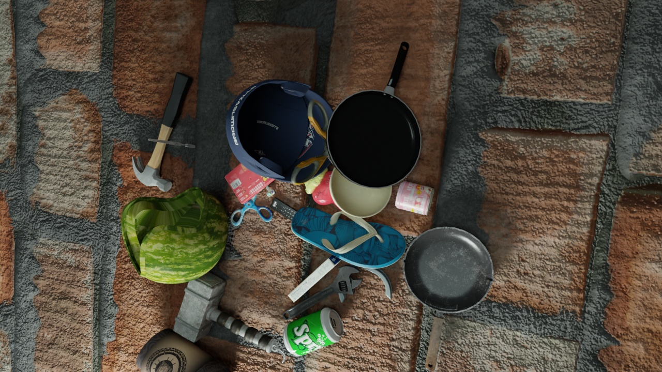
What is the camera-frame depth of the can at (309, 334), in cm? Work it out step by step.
Opposite edges: (284, 344), (342, 321)
Actual span across the line of sight ≈ 15.8 cm
Apparent span = √((342 − 284)² + (344 − 321)²) = 62 px
Focal length ≈ 470 px
Depth = focal length × actual span ÷ apparent span = 470 × 15.8 ÷ 62 = 119.8 cm
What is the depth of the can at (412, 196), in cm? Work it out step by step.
Opposite edges: (397, 193), (431, 202)
Actual span across the line of sight ≈ 8.3 cm
Apparent span = √((431 − 397)² + (202 − 193)²) = 35 px
Depth = focal length × actual span ÷ apparent span = 470 × 8.3 ÷ 35 = 111.5 cm
